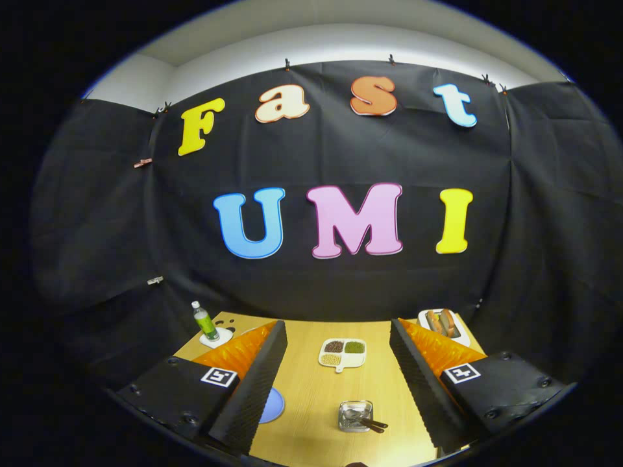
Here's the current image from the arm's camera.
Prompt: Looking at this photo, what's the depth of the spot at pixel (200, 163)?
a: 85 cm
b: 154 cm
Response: a

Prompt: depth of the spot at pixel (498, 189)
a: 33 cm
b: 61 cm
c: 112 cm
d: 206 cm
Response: b

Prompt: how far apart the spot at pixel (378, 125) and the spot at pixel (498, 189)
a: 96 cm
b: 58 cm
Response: b

